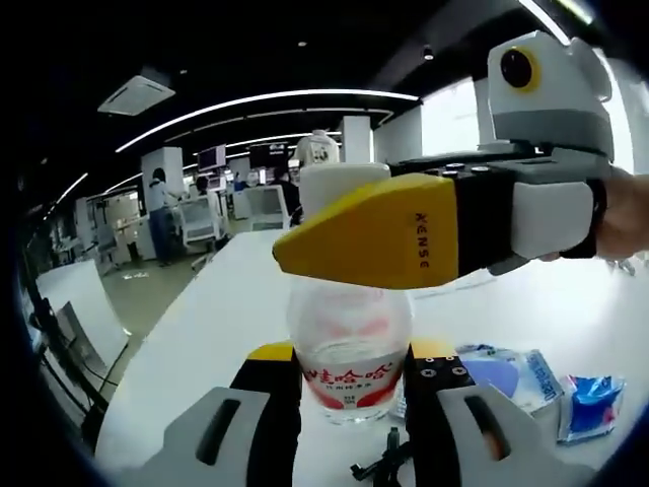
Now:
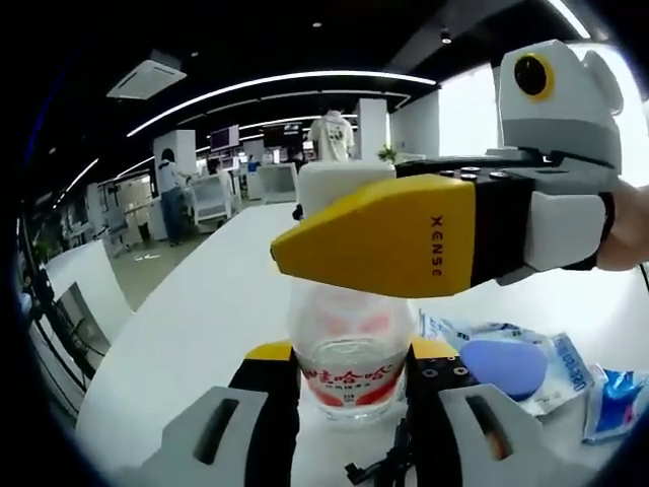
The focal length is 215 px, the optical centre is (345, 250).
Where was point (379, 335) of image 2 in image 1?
moved
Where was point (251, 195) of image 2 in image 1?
[238, 214]
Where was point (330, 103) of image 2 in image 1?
[314, 122]
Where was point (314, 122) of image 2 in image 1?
[300, 140]
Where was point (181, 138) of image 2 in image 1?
[168, 155]
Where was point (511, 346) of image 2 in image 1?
[487, 363]
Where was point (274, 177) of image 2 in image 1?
[260, 198]
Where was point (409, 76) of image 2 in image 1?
[392, 93]
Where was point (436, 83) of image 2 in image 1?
[418, 99]
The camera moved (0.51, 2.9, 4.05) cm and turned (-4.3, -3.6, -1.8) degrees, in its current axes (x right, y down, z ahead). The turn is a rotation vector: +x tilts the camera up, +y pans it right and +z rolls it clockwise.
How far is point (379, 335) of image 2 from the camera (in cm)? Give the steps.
Match in image 1: it moved, so can't triangulate
Depth by eye ≈ 8.2 cm
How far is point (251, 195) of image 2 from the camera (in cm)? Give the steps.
Match in image 1: (238, 214)
Lens distortion: too large to triangulate
Depth by eye ≈ 472.8 cm
